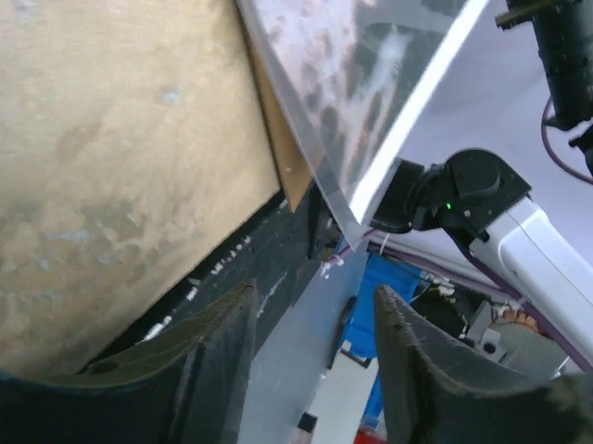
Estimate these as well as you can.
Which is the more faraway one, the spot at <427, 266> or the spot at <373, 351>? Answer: The spot at <373, 351>
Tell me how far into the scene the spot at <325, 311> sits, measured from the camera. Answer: 521 mm
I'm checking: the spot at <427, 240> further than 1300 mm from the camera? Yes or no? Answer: No
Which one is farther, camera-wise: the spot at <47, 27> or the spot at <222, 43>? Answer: The spot at <222, 43>
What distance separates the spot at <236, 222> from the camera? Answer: 186 mm
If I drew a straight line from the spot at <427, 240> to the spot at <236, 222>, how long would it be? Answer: 579 mm
